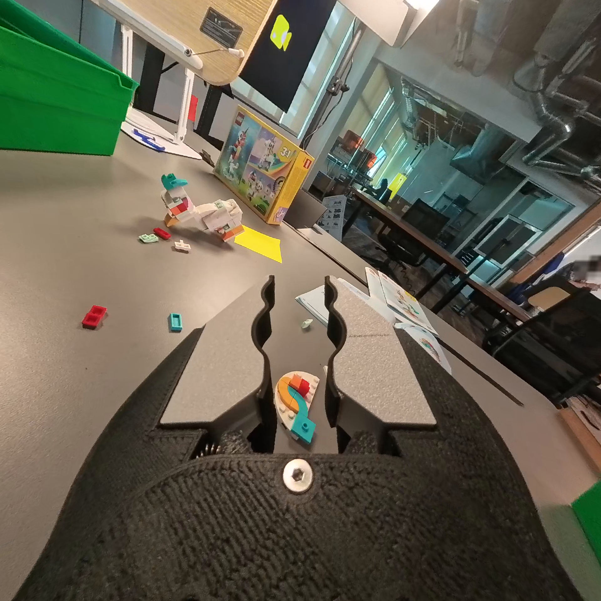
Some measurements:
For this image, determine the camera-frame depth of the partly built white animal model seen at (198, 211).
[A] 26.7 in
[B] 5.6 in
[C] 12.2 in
[C]
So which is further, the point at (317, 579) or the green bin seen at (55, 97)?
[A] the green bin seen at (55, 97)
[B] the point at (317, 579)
[A]
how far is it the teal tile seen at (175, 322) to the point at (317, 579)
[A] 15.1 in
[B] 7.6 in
[B]
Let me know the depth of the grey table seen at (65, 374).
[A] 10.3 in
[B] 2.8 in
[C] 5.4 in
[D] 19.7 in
[C]
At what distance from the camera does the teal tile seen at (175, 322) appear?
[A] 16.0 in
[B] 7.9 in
[B]
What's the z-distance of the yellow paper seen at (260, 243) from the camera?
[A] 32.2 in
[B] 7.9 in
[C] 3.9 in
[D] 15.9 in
[D]
